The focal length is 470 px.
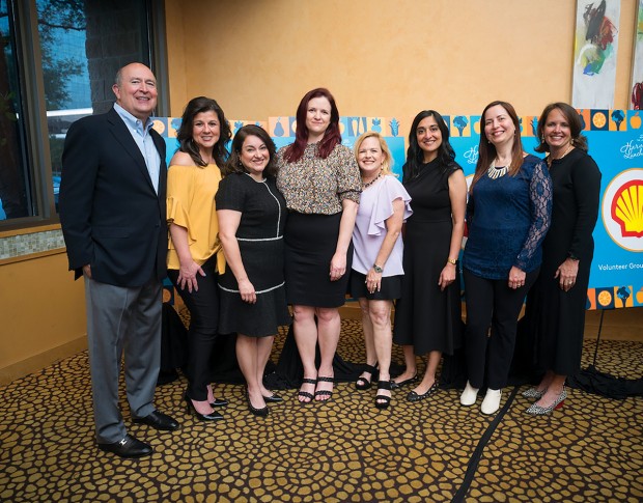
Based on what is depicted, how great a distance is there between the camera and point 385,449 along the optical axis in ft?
7.61

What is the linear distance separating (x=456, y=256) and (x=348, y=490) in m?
1.36

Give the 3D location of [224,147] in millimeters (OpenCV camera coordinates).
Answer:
(-533, -570, 2566)

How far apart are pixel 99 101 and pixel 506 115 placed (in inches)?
130

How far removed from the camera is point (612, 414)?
2645 mm

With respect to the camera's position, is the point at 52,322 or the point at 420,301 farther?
the point at 52,322

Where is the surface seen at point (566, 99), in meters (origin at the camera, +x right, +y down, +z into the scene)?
(1.92, -1.19, 3.65)

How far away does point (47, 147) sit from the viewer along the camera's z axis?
3.35 metres

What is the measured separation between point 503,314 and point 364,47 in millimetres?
2701

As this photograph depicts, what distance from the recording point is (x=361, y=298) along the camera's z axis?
2842 millimetres

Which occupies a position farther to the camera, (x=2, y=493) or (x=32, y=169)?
(x=32, y=169)

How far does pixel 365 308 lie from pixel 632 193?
204cm

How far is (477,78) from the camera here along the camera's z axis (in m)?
3.85

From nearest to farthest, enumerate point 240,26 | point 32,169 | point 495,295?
point 495,295 → point 32,169 → point 240,26

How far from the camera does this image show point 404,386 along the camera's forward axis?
3.00 metres

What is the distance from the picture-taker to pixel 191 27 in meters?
4.69

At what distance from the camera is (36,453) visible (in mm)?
2312

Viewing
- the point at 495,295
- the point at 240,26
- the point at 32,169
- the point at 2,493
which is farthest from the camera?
the point at 240,26

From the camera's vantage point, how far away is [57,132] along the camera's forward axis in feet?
11.6

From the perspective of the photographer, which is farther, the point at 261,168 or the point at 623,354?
the point at 623,354

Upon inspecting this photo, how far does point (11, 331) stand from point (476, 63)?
4.00 metres

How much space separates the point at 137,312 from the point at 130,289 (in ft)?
0.68

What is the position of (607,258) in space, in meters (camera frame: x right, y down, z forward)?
(1.99, 0.05, 3.25)
